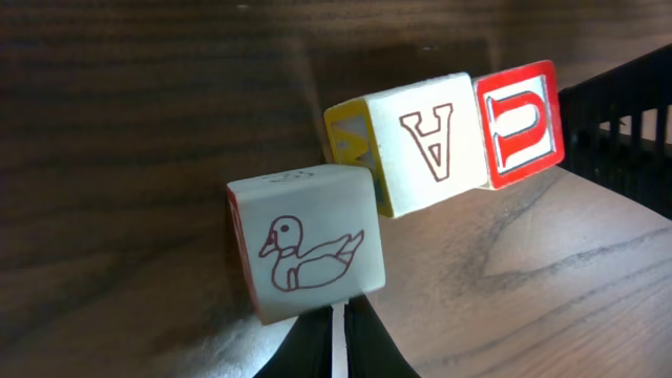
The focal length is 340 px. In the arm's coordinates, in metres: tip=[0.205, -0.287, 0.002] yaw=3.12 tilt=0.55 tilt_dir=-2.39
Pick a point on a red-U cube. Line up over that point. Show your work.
Red-U cube: pixel (517, 92)
Going straight down, the gripper lands at: (318, 292)
Error right in the image: about 0.044 m
Error up in the image: about 0.060 m
Image right, in the arm's axes = (cos(yaw), sin(yaw)) = (cos(3.12), sin(3.12)) = (-1.000, 0.022)
Image up, in the arm's axes = (-sin(yaw), cos(yaw)) = (-0.022, -1.000)
Move = error right * image right + error up * image up = 0.044 * (-1.000, 0.022) + 0.060 * (-0.022, -1.000) = (-0.045, -0.059) m
Goal = tip + move = (0.205, -0.287) + (-0.045, -0.059) = (0.160, -0.346) m
Length of the move = sqrt((-0.045)^2 + (-0.059)^2) = 0.074 m
Lined up to begin with (within 0.02 m)? 0.074 >= 0.02, so no
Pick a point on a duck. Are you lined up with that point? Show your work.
Duck: pixel (307, 269)
Going straight down, the gripper lands at: (318, 292)
Error right in the image: about -0.013 m
Error up in the image: about 0.018 m
Image right, in the arm's axes = (cos(yaw), sin(yaw)) = (cos(3.12), sin(3.12)) = (-1.000, 0.022)
Image up, in the arm's axes = (-sin(yaw), cos(yaw)) = (-0.022, -1.000)
Move = error right * image right + error up * image up = -0.013 * (-1.000, 0.022) + 0.018 * (-0.022, -1.000) = (0.013, -0.018) m
Goal = tip + move = (0.205, -0.287) + (0.013, -0.018) = (0.218, -0.305) m
Length of the move = sqrt(0.013^2 + (-0.018)^2) = 0.022 m
Lined up (within 0.02 m)? 0.022 >= 0.02, so no
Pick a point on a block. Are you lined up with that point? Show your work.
Block: pixel (404, 130)
Going straight down, the gripper lands at: (318, 292)
Error right in the image: about 0.010 m
Error up in the image: about 0.049 m
Image right, in the arm's axes = (cos(yaw), sin(yaw)) = (cos(3.12), sin(3.12)) = (-1.000, 0.022)
Image up, in the arm's axes = (-sin(yaw), cos(yaw)) = (-0.022, -1.000)
Move = error right * image right + error up * image up = 0.010 * (-1.000, 0.022) + 0.049 * (-0.022, -1.000) = (-0.011, -0.049) m
Goal = tip + move = (0.205, -0.287) + (-0.011, -0.049) = (0.194, -0.336) m
Length of the move = sqrt((-0.011)^2 + (-0.049)^2) = 0.050 m
Lined up (within 0.02 m)? 0.050 >= 0.02, so no
